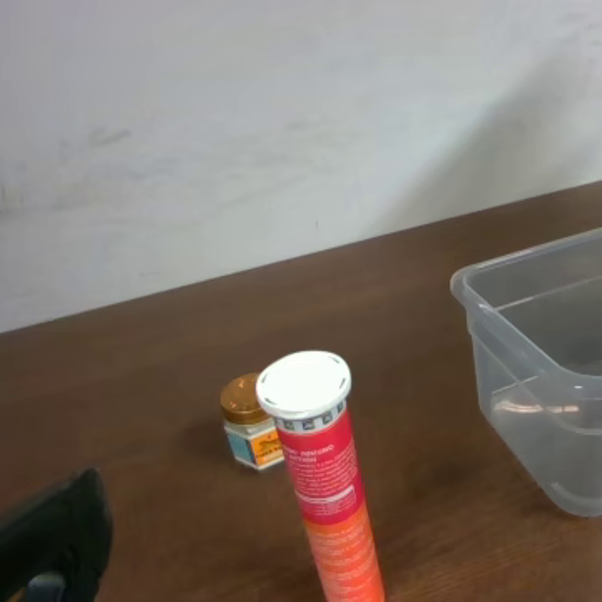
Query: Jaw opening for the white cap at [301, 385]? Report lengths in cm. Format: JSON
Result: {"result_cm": 3}
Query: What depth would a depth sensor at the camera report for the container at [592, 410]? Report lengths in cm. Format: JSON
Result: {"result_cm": 24}
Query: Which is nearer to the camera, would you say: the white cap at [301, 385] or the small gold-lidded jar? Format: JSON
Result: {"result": "white cap"}
